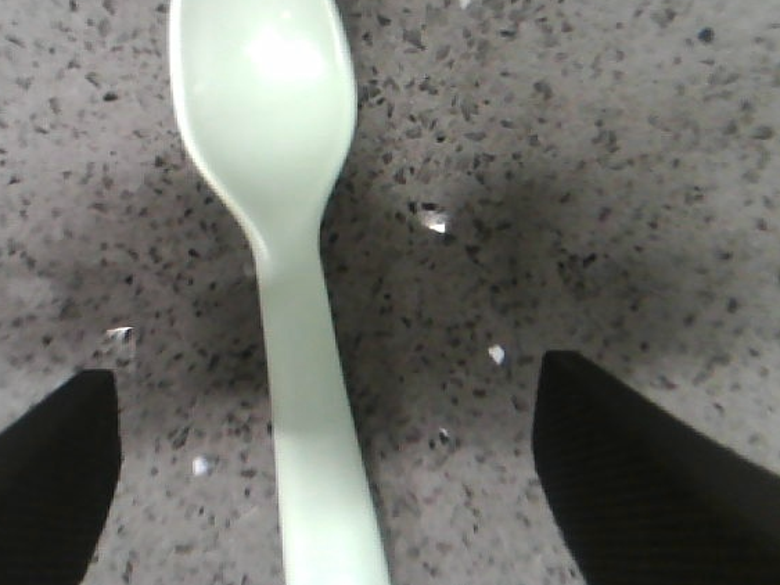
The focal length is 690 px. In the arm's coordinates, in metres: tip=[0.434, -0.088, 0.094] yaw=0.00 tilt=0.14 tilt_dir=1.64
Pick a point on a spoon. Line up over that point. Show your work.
Spoon: pixel (261, 61)
Going straight down, the gripper lands at: (324, 376)
Offset right in the image ≈ -0.012 m
Offset up in the image ≈ 0.059 m
Image right, in the arm's axes = (cos(yaw), sin(yaw)) = (cos(0.00), sin(0.00)) = (1.000, 0.000)
Image up, in the arm's axes = (-sin(yaw), cos(yaw)) = (0.000, 1.000)
Move = offset right * image right + offset up * image up = -0.012 * (1.000, 0.000) + 0.059 * (0.000, 1.000) = (-0.012, 0.059) m
Goal = tip + move = (0.434, -0.088) + (-0.012, 0.059) = (0.422, -0.029) m
Length of the move = sqrt((-0.012)^2 + 0.059^2) = 0.060 m
Lined up already (within 0.02 m)? 0.060 >= 0.02, so no
